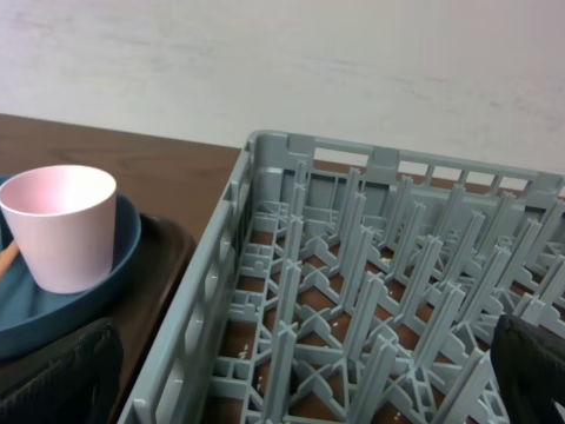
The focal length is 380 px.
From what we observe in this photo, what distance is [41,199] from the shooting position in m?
0.304

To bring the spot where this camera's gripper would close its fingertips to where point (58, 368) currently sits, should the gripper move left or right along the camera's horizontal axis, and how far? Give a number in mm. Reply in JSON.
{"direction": "left", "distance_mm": 46}

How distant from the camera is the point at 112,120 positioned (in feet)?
1.990

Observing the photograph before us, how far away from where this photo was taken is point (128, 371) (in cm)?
25.9

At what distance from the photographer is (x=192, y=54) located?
21.38 inches

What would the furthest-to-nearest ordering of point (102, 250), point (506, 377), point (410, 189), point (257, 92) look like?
point (257, 92), point (410, 189), point (102, 250), point (506, 377)

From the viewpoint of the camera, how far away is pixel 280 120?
57.9 cm

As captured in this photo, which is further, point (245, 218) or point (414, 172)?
point (414, 172)

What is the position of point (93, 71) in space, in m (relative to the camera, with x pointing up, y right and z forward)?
(0.207, -0.277, 0.569)

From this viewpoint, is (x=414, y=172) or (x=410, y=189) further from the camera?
(x=414, y=172)

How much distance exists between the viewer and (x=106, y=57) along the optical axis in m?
0.557

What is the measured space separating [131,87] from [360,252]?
454 mm

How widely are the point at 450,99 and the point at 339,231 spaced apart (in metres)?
0.290

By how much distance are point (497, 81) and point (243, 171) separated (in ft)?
1.397

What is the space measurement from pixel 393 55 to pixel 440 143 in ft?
0.497

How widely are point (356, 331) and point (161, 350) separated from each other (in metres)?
0.145

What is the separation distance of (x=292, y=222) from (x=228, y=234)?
0.206 feet

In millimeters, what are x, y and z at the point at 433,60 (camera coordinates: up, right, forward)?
(208, 209, 514)

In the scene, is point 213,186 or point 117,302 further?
point 213,186

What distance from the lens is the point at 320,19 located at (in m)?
0.503

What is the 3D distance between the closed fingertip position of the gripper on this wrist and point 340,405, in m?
0.182

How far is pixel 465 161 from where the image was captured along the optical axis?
401 mm

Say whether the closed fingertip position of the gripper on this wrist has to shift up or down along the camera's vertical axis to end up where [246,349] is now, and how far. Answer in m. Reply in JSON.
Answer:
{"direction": "down", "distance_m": 0.067}

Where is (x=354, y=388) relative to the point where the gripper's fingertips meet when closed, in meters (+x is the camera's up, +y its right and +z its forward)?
(-0.083, 0.045, 0.157)

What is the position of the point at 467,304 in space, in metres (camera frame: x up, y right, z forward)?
(-0.078, 0.158, 0.317)

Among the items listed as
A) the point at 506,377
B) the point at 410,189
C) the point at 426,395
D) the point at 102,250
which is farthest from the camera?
the point at 410,189

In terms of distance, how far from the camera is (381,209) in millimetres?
427
